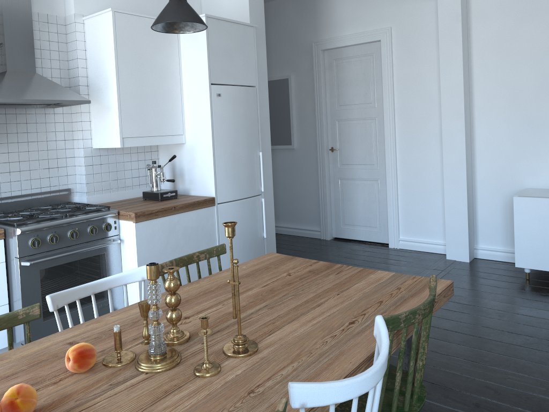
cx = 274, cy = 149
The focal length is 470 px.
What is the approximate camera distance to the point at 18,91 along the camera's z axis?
3.07 meters

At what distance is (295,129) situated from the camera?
6.13 metres

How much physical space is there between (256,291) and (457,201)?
326 centimetres

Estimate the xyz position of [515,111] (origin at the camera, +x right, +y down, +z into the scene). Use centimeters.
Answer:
(230, -37, 451)

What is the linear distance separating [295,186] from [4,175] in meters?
3.57

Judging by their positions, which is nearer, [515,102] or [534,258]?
[534,258]

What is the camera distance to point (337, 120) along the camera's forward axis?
5.79 meters

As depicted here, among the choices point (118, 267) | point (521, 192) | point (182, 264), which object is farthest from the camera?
point (521, 192)

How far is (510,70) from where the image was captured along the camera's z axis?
178 inches

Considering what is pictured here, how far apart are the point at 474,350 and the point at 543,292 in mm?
1297

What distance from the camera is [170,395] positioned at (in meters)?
1.27

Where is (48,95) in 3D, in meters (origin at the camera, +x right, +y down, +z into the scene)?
(-1.53, -0.36, 3.19)

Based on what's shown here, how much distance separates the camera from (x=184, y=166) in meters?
4.11

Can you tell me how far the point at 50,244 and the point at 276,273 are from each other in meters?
1.61

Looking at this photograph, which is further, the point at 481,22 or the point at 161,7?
the point at 481,22

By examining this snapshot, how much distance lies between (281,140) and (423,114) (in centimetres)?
193

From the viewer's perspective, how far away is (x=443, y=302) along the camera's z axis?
76.2 inches

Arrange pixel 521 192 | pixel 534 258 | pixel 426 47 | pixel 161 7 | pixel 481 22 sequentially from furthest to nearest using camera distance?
1. pixel 521 192
2. pixel 426 47
3. pixel 481 22
4. pixel 161 7
5. pixel 534 258

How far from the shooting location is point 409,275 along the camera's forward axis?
2157 millimetres

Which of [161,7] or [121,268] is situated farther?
[161,7]

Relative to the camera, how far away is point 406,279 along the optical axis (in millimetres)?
2106

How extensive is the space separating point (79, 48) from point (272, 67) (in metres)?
3.00

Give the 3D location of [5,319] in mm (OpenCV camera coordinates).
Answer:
(-931, 588, 1635)
